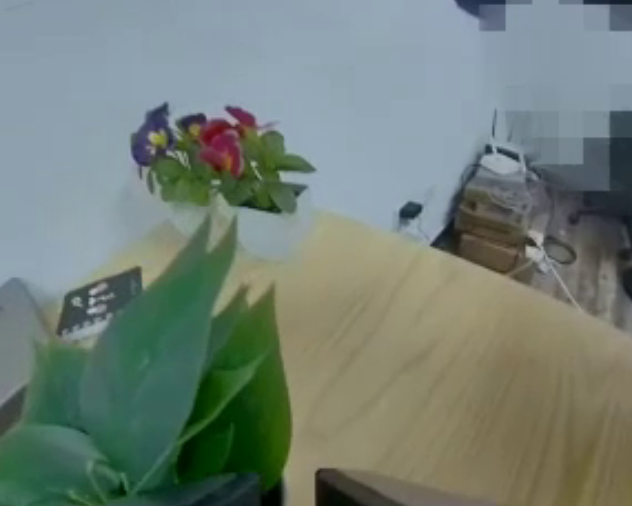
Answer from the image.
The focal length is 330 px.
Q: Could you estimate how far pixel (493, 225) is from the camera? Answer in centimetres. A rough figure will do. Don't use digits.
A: One hundred forty-six centimetres
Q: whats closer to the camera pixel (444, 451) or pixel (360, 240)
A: Pixel (444, 451)
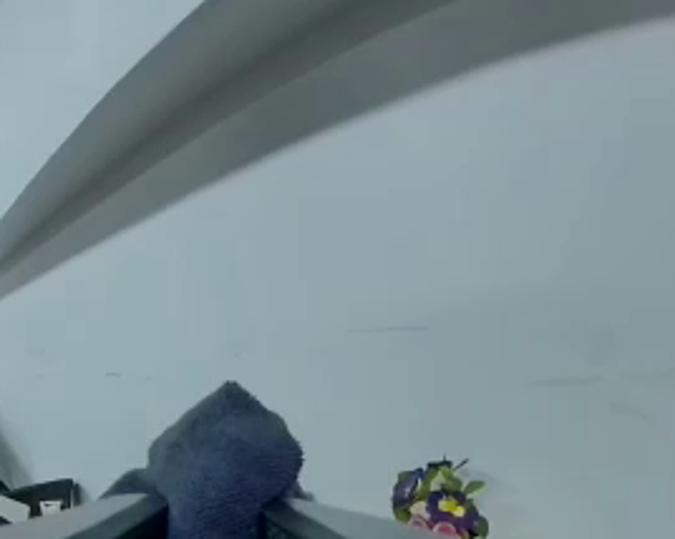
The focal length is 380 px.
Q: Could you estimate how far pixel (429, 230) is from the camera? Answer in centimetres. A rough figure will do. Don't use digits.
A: Forty-six centimetres
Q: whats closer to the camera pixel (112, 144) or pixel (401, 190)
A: Pixel (401, 190)
